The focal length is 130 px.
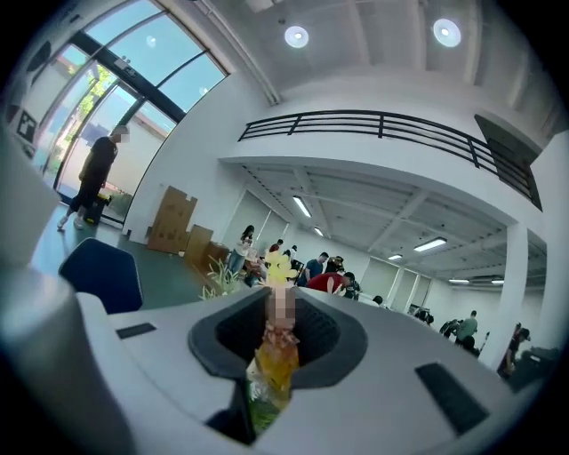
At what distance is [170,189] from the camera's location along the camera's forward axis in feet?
6.772

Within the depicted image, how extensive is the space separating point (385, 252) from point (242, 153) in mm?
5950

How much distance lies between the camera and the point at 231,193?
11.612ft

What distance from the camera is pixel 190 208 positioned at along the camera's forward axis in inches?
99.14

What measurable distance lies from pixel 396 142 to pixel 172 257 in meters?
4.289

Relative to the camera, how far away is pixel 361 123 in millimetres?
1634

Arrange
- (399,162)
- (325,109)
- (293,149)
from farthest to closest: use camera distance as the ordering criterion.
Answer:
(325,109) > (293,149) > (399,162)

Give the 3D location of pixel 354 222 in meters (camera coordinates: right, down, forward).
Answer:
(2.086, -0.045, 3.734)

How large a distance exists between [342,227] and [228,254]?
394.0 centimetres

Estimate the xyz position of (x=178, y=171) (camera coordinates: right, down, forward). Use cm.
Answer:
(-221.2, -108.9, 226.2)

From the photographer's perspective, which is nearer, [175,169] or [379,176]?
[379,176]

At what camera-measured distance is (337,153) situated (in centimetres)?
148.1

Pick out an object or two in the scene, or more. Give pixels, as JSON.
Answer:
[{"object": "flower stem", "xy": [275, 361]}]

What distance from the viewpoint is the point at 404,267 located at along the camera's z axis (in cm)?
448.6

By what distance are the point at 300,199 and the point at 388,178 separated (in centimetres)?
199.8

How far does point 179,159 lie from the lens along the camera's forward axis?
7.169 ft

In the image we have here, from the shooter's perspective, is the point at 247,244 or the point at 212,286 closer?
the point at 212,286

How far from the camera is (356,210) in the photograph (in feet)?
9.772
